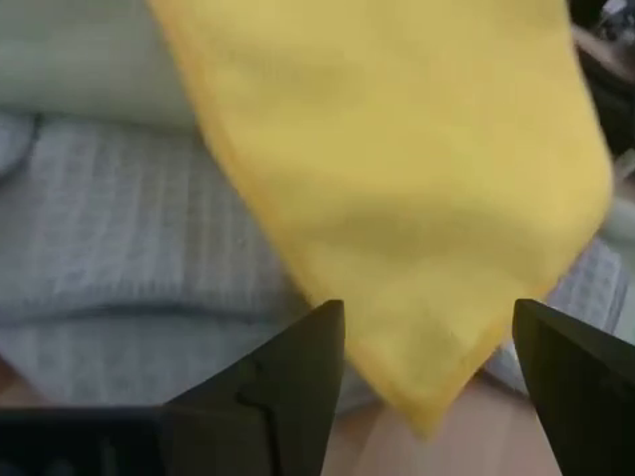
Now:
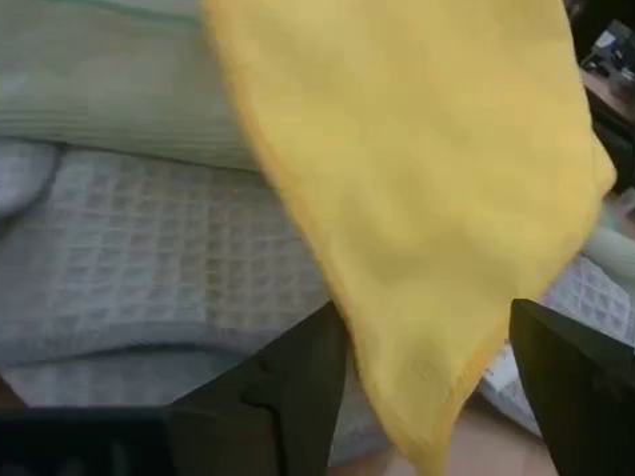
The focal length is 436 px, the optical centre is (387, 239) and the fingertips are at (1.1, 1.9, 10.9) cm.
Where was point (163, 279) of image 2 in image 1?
[141, 243]
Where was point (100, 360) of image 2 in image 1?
[80, 321]
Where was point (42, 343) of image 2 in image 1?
[21, 304]
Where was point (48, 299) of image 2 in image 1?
[26, 263]
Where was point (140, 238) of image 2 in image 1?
[118, 204]
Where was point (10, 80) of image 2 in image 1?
out of view
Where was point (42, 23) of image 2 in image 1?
out of view
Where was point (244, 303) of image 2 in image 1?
[222, 265]
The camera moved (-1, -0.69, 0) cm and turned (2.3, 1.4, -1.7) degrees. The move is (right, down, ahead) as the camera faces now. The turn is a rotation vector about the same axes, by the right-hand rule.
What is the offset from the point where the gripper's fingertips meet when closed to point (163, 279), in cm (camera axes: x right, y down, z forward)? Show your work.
Match in image 1: (141, 243)
Lens distortion: small
Corrected for the turn = (141, 243) rotated by (-2.3, -1.4, 1.7) degrees = (126, 253)
Shift in x = 126 − 163 = -37 px
Pixels from centre = 126 − 387 = -261 px
Depth = (focal length × move right − pixels from centre × move ahead) ÷ shift = (436 × (-1) − (-261) × 0) ÷ (-37) = (-436 − 0) ÷ (-37) = -436 ÷ (-37) = 11.8 cm
Right of the camera = (x − centre x) × depth ÷ focal length = (163 − 387) × 11.8 ÷ 436 = -6.1 cm
Down from the camera = (y − centre y) × depth ÷ focal length = (279 − 239) × 11.8 ÷ 436 = 1.1 cm
Offset = (right, down, depth) − fingertips = (-6.1, 1.1, 11.8) − (1.1, 1.9, 10.9) = (-7.2, -0.8, 0.9) cm
Between the fingers? no
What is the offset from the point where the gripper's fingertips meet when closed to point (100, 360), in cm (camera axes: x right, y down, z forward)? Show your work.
Match in image 1: (80, 321)
Lens distortion: small
Corrected for the turn = (80, 321) rotated by (-2.3, -1.4, 1.7) degrees = (59, 331)
Shift in x = 59 − 100 = -41 px
Pixels from centre = 59 − 387 = -328 px
Depth = (focal length × move right − pixels from centre × move ahead) ÷ shift = (436 × (-1) − (-328) × 0) ÷ (-41) = (-436 − 0) ÷ (-41) = -436 ÷ (-41) = 10.6 cm
Right of the camera = (x − centre x) × depth ÷ focal length = (100 − 387) × 10.6 ÷ 436 = -7.0 cm
Down from the camera = (y − centre y) × depth ÷ focal length = (360 − 239) × 10.6 ÷ 436 = 2.9 cm
Offset = (right, down, depth) − fingertips = (-7.0, 2.9, 10.6) − (1.1, 1.9, 10.9) = (-8.1, 1.0, -0.3) cm
Between the fingers? no
